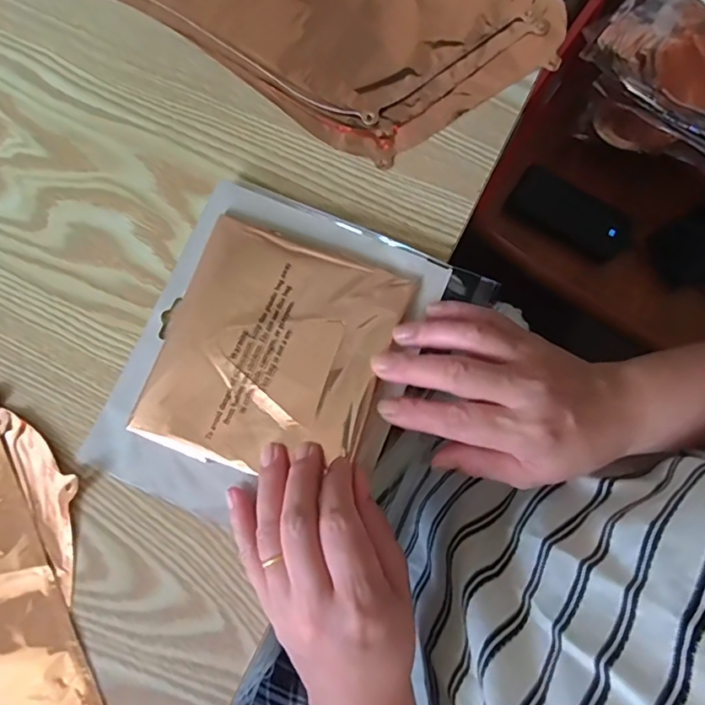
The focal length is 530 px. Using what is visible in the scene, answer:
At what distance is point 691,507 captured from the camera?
0.240m

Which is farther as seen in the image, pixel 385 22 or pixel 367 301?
pixel 385 22

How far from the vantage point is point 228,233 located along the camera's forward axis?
0.336 metres

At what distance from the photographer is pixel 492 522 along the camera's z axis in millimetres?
355

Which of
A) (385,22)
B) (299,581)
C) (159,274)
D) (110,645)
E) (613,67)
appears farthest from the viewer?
(613,67)

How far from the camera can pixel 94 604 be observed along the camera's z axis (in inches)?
12.14

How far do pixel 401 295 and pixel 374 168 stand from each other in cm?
10.1

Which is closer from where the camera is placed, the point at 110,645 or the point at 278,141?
the point at 110,645

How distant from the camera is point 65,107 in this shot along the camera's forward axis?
374 millimetres

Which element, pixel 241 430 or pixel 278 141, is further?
pixel 278 141

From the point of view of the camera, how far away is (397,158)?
36.1 cm

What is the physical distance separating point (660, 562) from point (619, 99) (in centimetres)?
63.2

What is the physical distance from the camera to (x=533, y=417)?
0.902 ft

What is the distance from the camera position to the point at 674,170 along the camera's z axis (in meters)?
0.680

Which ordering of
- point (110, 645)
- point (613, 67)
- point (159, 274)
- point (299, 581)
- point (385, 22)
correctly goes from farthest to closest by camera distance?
point (613, 67)
point (385, 22)
point (159, 274)
point (110, 645)
point (299, 581)

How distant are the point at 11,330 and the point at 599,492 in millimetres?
373

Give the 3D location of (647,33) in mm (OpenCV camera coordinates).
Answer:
(393, -425, 664)

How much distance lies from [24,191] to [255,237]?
167 mm

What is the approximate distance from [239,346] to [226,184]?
11.3 cm

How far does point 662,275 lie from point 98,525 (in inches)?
27.75

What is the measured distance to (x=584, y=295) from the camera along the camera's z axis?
0.691 meters

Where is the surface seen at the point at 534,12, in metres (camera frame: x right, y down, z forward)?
(0.140, -0.261, 0.384)

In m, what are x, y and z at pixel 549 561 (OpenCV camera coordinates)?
(0.107, 0.112, 0.291)
